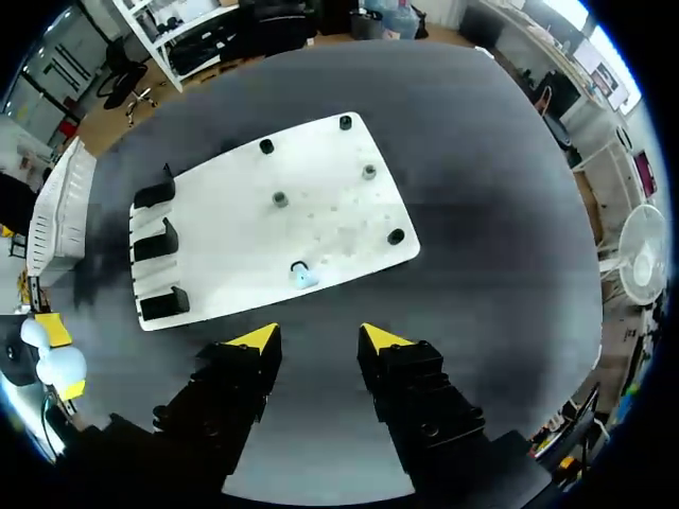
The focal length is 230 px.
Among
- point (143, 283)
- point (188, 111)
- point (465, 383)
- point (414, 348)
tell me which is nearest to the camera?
point (414, 348)

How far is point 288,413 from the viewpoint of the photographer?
6.35 inches

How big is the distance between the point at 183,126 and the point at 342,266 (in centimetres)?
28.3

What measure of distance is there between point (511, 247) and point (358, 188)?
175mm

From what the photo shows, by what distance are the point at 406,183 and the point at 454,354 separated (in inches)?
6.49

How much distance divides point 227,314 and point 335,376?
4.24 inches

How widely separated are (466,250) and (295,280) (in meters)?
0.156

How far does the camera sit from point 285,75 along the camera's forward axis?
0.762ft

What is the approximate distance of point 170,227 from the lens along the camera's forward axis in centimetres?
16.4

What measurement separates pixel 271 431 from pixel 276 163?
0.260 meters

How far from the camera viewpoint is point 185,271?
184mm

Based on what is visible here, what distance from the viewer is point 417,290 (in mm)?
176

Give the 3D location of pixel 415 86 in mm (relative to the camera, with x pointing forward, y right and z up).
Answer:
(219, 114, 209)

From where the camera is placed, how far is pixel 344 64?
0.232 meters

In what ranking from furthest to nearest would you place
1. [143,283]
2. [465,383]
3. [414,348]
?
[143,283], [465,383], [414,348]

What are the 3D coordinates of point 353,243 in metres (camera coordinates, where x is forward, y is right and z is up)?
(0.181, 0.022, 0.003)

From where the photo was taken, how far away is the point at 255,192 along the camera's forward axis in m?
0.194

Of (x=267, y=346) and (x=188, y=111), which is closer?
(x=267, y=346)

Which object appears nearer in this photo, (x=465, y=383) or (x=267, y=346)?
(x=267, y=346)

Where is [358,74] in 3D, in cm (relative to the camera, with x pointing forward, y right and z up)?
(22.6, 4.0, 22.4)

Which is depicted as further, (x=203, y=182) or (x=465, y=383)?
(x=203, y=182)

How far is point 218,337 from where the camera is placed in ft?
0.581

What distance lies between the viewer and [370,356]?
0.290 feet
